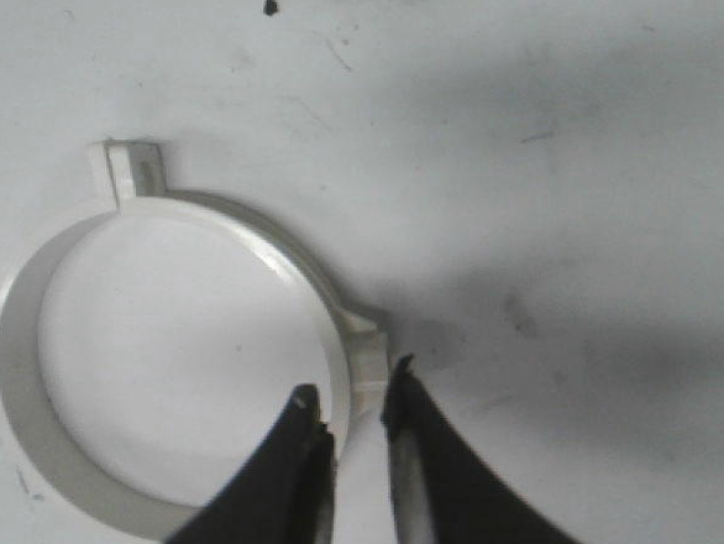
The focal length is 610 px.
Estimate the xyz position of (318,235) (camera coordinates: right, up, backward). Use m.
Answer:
(-0.014, 0.012, -0.194)

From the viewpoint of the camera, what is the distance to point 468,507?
7.3 cm

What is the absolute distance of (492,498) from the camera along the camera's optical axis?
0.248ft

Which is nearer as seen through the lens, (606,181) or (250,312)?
(606,181)

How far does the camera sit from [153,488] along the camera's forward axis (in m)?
0.217

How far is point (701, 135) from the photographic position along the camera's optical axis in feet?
0.578

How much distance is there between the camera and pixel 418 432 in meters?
0.092

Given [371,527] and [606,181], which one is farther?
[371,527]

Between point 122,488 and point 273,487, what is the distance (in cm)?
16.4

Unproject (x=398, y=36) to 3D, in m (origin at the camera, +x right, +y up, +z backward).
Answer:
(0.011, 0.070, -0.180)

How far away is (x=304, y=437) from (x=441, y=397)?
11.6 cm

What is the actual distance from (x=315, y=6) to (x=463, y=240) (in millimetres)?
83

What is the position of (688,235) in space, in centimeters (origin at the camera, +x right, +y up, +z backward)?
(9.5, 1.1, -18.2)

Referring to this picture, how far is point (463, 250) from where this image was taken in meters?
0.190

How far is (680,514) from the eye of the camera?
0.198 meters

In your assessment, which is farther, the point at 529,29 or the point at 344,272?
the point at 344,272

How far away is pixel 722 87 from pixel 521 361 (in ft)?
0.317

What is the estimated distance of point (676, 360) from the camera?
0.189 metres

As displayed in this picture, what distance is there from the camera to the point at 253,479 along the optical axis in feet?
0.264

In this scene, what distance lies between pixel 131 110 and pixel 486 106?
4.39 inches

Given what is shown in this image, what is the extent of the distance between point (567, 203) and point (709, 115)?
0.146 ft
